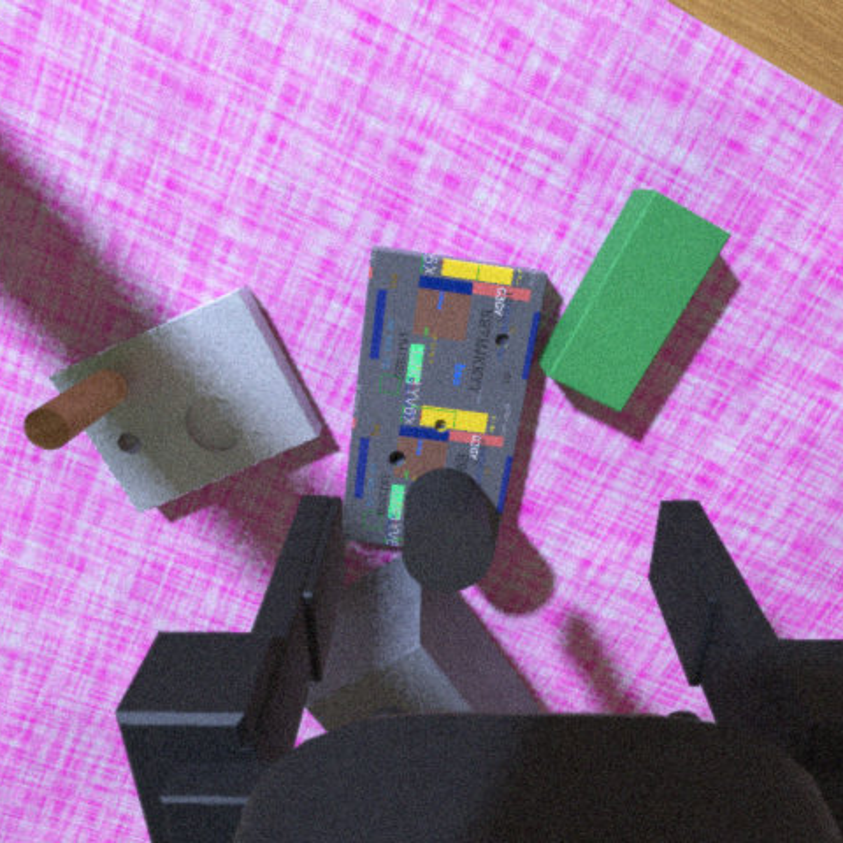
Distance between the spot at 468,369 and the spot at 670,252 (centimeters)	8.2 cm
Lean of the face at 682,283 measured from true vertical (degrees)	90 degrees
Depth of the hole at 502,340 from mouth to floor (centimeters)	0.4 cm
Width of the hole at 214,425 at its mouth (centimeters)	2.2 cm
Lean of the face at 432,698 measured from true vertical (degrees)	90 degrees
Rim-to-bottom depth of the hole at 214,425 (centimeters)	0.4 cm
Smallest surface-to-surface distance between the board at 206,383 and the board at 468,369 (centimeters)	1.3 cm
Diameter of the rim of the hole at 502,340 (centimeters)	0.5 cm
